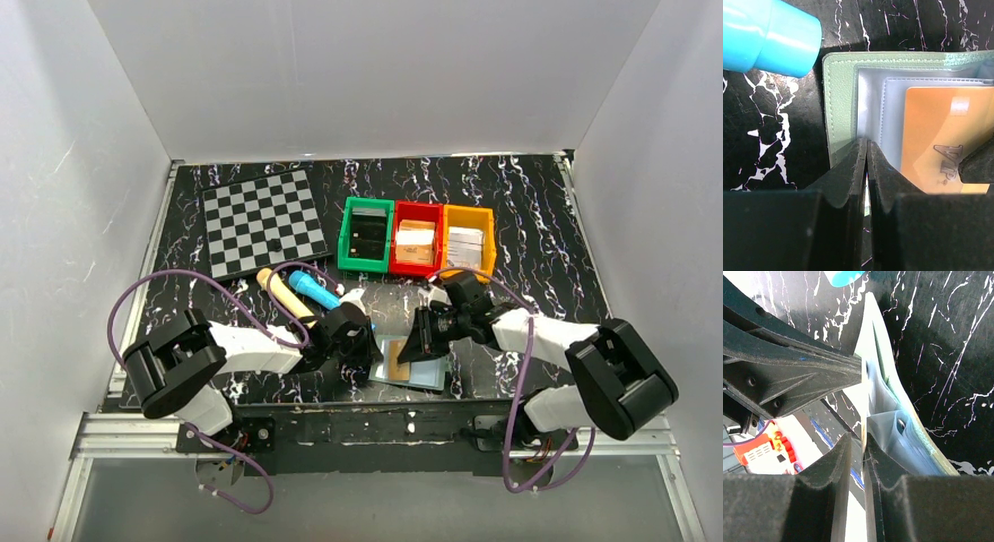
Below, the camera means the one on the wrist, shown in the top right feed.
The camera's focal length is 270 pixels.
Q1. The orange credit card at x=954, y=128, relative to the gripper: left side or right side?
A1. right

